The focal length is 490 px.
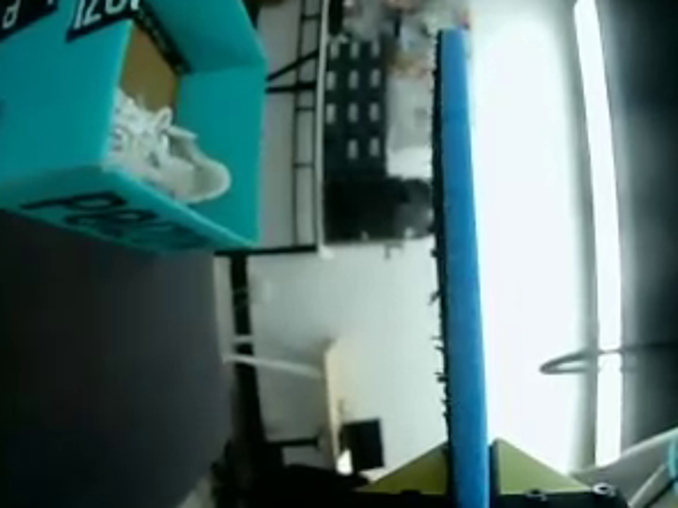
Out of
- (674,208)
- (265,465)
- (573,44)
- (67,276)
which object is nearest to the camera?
(67,276)

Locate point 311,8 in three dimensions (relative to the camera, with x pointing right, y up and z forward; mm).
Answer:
(-302, 1777, 3262)

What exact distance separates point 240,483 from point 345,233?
157.3cm

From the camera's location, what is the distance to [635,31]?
8.637 ft

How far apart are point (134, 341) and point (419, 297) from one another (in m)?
2.623

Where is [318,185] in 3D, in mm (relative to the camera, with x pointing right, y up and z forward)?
(-122, 377, 2685)

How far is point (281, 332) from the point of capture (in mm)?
3183

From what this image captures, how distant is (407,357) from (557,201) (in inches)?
57.85

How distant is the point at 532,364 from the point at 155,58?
303.7 cm

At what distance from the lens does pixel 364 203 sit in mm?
2773

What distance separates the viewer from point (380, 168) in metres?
2.771

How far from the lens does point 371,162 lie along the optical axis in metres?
2.775

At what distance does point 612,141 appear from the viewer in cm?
256.8

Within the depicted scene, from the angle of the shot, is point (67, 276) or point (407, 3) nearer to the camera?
point (67, 276)

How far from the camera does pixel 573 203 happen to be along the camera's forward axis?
9.982 ft

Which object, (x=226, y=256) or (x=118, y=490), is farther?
(x=226, y=256)

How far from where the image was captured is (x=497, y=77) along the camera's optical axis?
3112 millimetres

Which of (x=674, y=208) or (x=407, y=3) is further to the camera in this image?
(x=407, y=3)

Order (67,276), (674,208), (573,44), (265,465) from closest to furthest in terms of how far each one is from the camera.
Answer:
(67,276) → (265,465) → (674,208) → (573,44)

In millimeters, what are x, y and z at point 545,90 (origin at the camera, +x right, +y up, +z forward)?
(1416, 1187, 3094)

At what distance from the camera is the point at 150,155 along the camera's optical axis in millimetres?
470

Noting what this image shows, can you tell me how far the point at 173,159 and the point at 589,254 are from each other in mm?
3146

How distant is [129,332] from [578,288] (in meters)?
3.089
